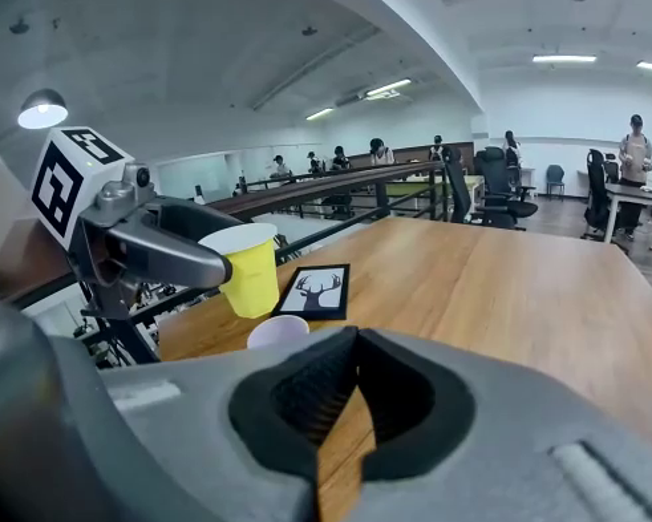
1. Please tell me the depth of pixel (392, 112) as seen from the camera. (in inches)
About 178.9 in.
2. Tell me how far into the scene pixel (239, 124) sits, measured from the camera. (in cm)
Approximately 468.5 cm.
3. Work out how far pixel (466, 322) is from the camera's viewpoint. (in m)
About 0.305 m from the camera.
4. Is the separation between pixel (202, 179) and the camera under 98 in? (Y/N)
N
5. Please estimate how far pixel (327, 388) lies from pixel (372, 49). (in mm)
Roughly 4781 mm in a straight line.
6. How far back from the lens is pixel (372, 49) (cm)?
Approximately 250.5 cm.
